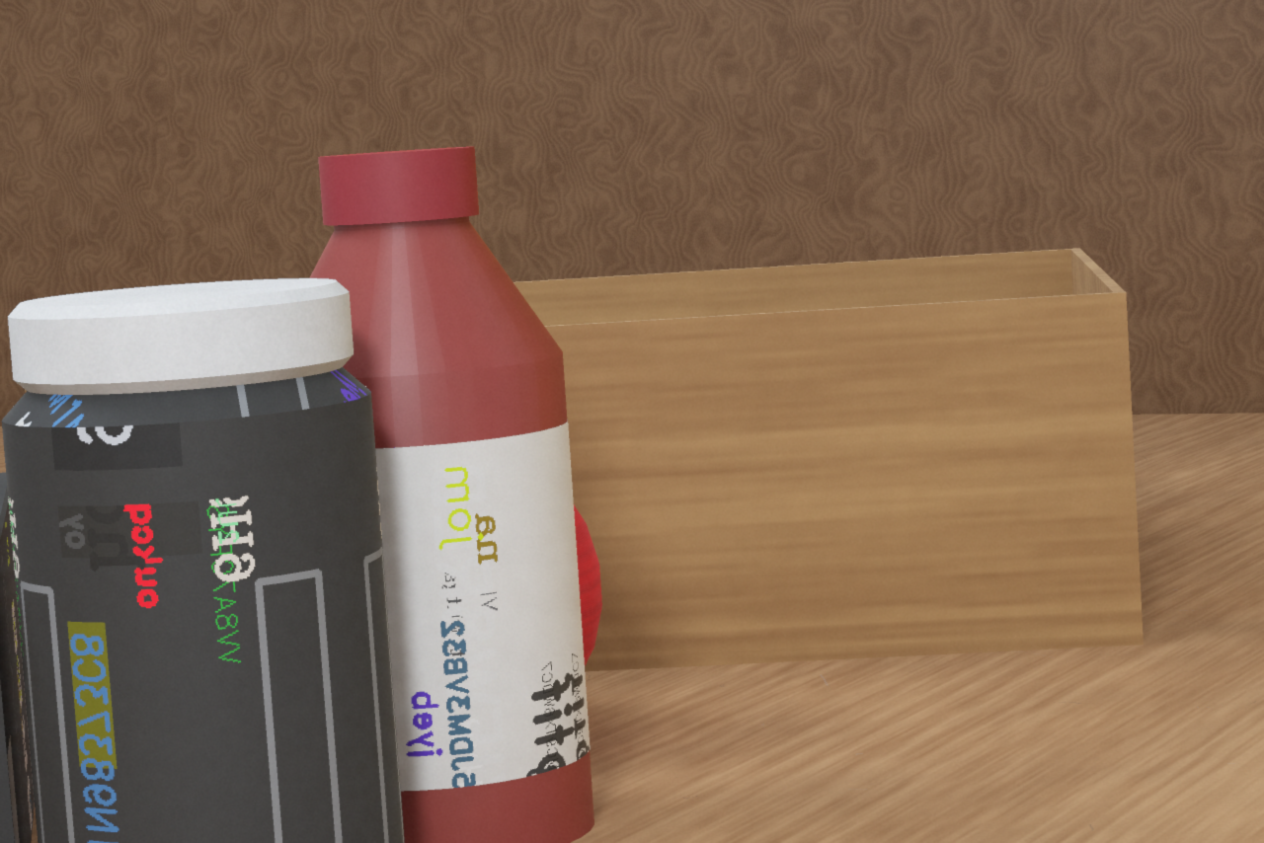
Prompt: how far away is the jar seen at (200, 568) from the camera in this shot
Give it in metres. Reply in plain English.
Response: Approximately 0.52 meters.

Prompt: Please compare the spot at pixel (1140, 398) and the spot at pixel (42, 693) and say which is nearer to the camera. Reply in plain English.
Response: The spot at pixel (42, 693) is nearer.

Prompt: What is the depth value of the spot at pixel (1136, 268) in metres? Reply in plain English.
Response: Roughly 1.27 meters from the viewpoint.

